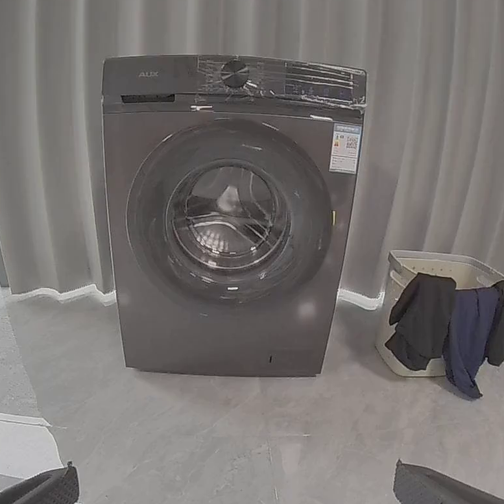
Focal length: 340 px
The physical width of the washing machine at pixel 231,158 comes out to 590 millimeters.
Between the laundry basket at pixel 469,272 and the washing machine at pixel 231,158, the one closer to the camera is the washing machine.
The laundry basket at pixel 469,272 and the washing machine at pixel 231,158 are 960 millimeters apart.
